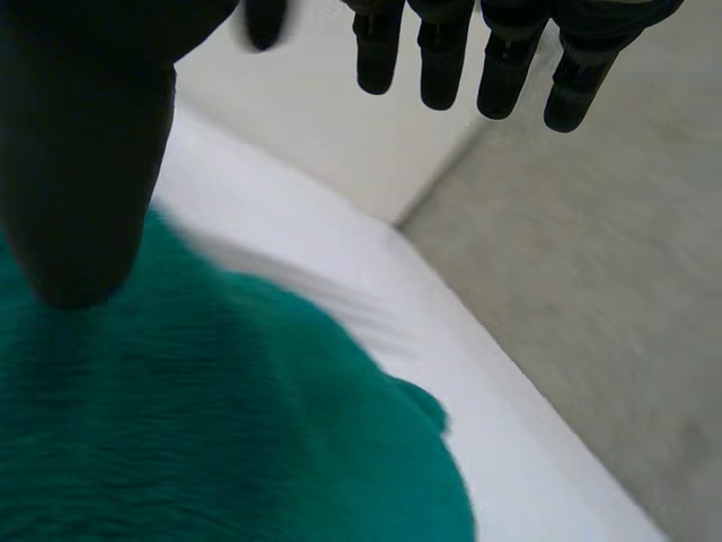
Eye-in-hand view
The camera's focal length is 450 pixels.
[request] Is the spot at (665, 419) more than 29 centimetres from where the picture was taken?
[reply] Yes
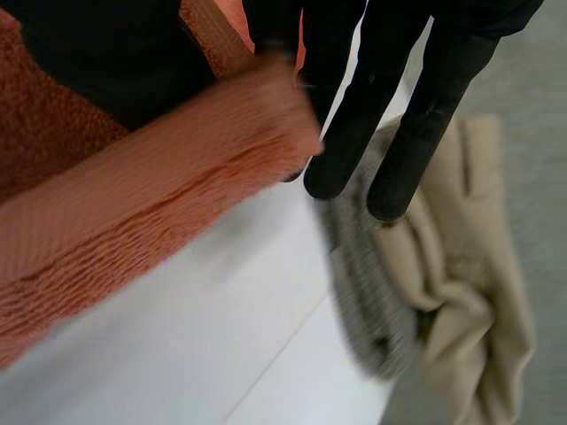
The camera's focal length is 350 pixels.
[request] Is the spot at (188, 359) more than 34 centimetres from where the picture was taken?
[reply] No
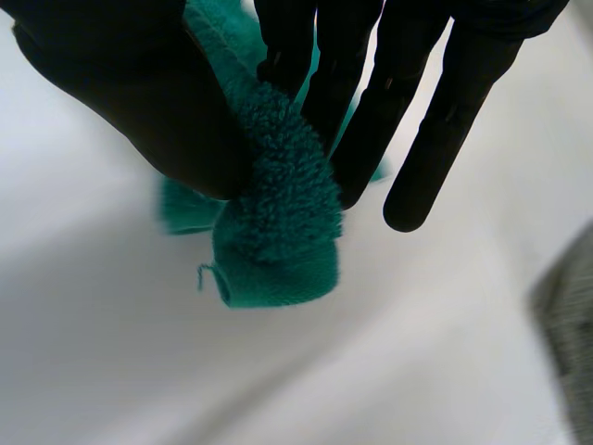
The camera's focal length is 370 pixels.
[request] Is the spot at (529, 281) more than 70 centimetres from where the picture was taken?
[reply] No
